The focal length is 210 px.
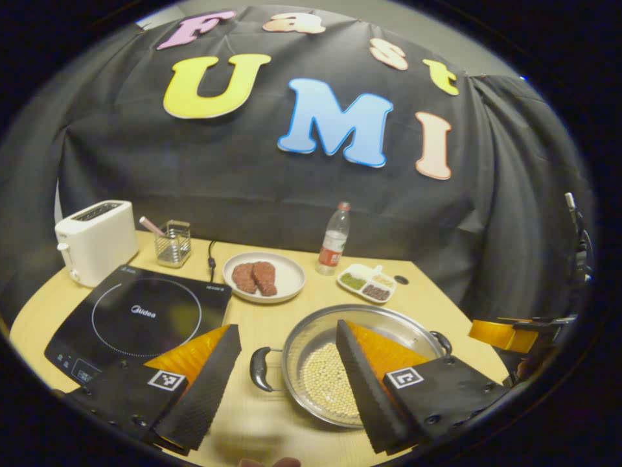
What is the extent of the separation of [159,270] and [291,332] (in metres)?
0.414

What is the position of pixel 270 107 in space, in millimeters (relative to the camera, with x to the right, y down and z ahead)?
(-106, -433, 508)

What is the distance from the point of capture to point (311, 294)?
20.41 inches

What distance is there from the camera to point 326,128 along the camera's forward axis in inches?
22.18

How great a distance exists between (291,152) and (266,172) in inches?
4.16

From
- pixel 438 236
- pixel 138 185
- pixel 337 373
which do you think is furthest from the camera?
pixel 438 236

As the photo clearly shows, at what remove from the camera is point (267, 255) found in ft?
1.993

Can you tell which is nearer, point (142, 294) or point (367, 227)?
point (142, 294)

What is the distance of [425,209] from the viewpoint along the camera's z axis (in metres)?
0.736

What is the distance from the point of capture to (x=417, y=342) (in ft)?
1.056

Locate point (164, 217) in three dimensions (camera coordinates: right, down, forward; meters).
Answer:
(-0.522, -0.068, 0.607)

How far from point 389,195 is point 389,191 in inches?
0.75

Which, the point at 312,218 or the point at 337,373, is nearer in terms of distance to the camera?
the point at 337,373

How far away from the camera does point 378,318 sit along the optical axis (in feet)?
1.228

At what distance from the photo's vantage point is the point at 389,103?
544 mm

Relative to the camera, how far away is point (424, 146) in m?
0.627

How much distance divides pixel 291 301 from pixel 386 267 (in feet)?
1.395

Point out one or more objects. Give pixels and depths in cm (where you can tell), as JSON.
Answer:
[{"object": "wide steel pot", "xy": [310, 334], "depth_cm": 32.4}, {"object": "wooden table", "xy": [252, 421]}, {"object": "black induction cooktop", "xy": [141, 318], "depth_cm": 23.2}, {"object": "water bottle", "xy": [335, 240]}, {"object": "wire utensil holder", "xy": [173, 243]}, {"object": "white toaster", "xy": [95, 240]}]
